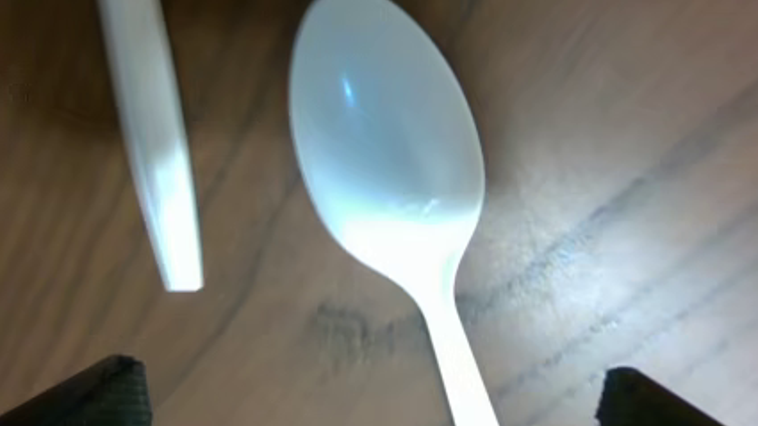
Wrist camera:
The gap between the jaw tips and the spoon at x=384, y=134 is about 5 centimeters.
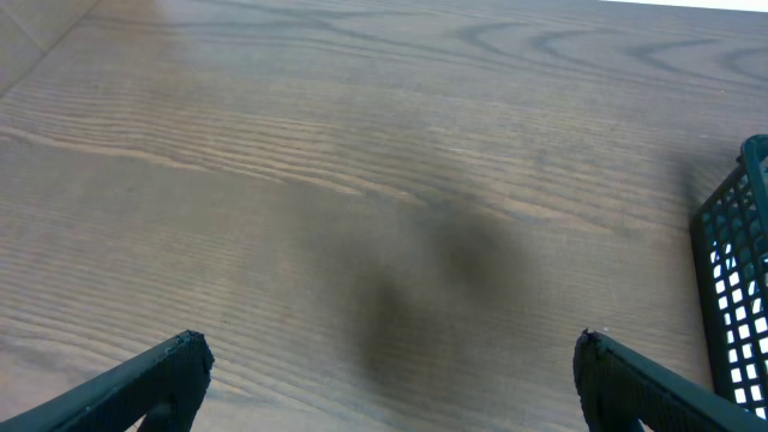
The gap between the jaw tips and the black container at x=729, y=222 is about 30 centimeters.
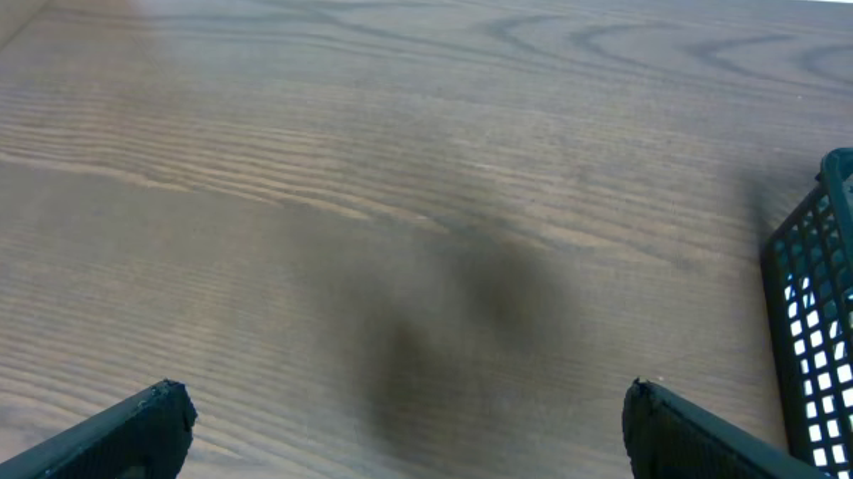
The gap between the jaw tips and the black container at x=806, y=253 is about 30 centimeters.
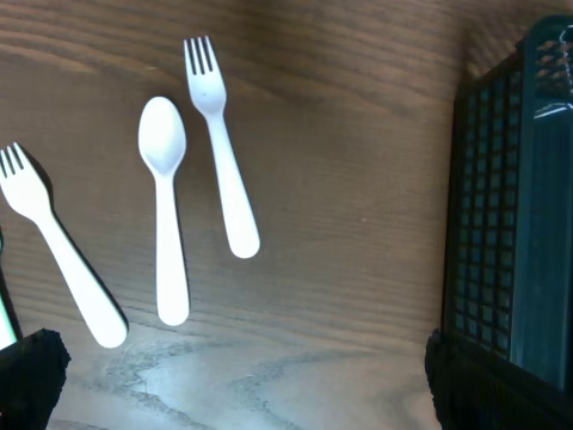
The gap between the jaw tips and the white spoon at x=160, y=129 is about 21 centimeters.
